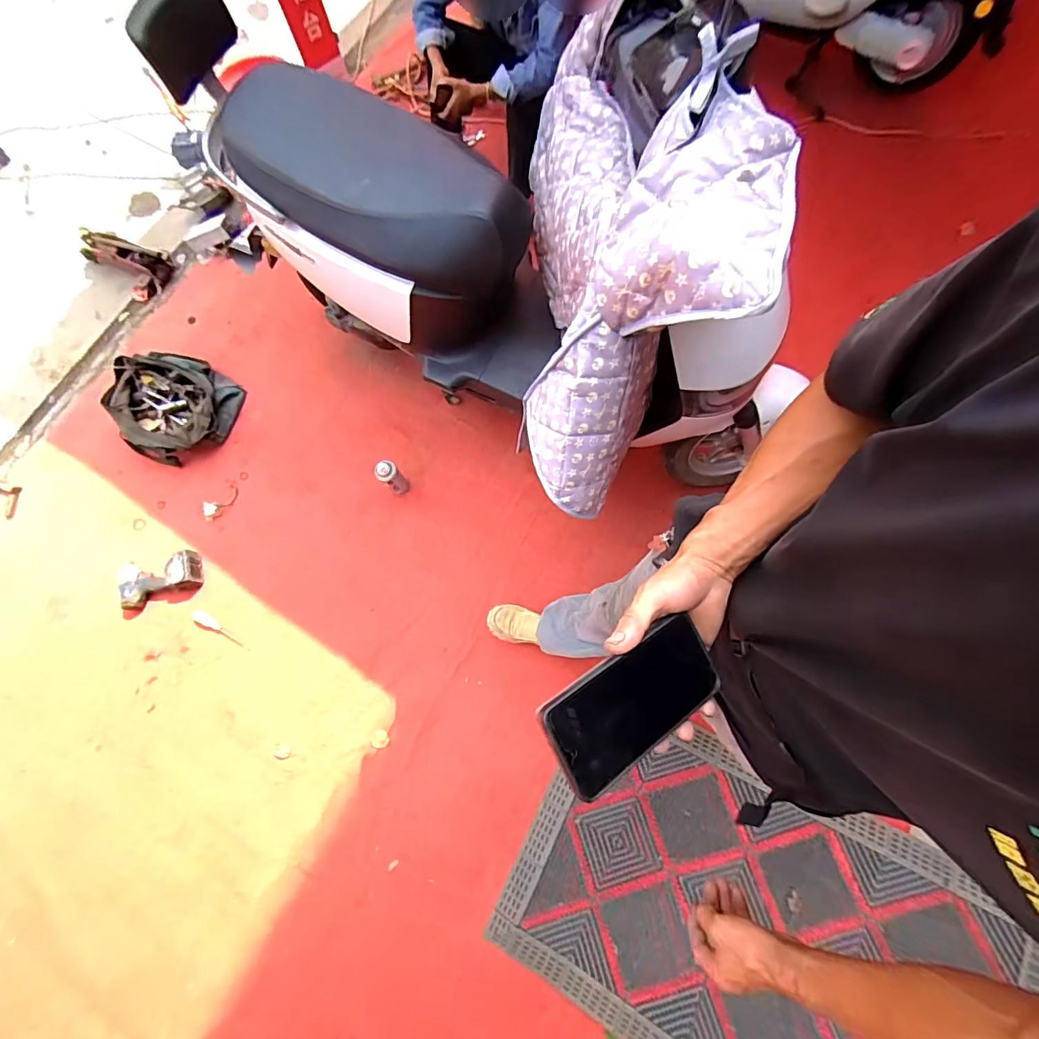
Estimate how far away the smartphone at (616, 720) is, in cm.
40.0
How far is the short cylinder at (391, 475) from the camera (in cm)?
152.0
